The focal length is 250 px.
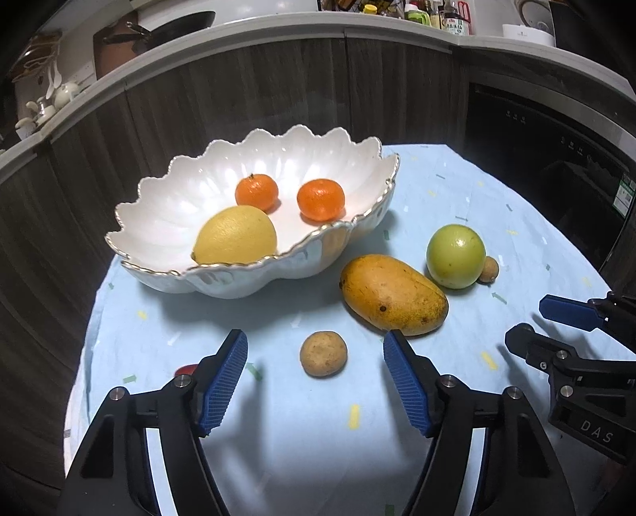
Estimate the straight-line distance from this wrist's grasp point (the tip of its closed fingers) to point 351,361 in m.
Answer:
0.032

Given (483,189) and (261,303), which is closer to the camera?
(261,303)

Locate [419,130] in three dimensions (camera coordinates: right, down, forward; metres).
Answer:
(0.331, -0.444, 0.629)

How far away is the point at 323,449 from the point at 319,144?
0.320 meters

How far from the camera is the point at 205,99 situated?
1.493 feet

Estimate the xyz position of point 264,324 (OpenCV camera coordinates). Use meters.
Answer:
(-0.036, 0.038, 0.165)

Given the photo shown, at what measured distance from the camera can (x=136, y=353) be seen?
14.5cm

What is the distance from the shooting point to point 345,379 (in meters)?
0.133

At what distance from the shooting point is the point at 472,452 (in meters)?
0.084

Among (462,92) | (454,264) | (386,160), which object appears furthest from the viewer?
(462,92)

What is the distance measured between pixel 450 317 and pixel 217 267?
15.3 cm

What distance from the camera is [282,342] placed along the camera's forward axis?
0.154 metres

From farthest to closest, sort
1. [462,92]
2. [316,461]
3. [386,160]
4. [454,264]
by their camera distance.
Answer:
[462,92], [386,160], [454,264], [316,461]

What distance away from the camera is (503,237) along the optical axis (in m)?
0.203

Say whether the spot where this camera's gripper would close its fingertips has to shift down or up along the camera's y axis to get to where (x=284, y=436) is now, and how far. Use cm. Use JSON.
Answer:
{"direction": "down", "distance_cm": 5.5}

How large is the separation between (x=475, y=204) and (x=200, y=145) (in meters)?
0.639

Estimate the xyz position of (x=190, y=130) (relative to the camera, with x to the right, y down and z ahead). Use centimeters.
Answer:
(-32.7, -36.9, 50.2)

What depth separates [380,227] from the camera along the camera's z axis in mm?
232

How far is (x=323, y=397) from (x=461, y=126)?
87.5 centimetres

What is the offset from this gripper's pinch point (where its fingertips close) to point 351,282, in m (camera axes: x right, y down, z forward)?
(0.023, -0.028, 0.021)

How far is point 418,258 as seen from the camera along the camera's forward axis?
198 millimetres

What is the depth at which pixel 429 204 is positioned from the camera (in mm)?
256

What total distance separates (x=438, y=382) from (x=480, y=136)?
2.656 ft

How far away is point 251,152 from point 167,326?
0.257 metres

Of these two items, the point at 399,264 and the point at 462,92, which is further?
the point at 462,92

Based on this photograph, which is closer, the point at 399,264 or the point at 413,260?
the point at 399,264

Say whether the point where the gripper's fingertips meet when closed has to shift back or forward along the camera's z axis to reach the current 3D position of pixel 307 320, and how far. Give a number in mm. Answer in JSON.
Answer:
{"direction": "forward", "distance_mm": 35}
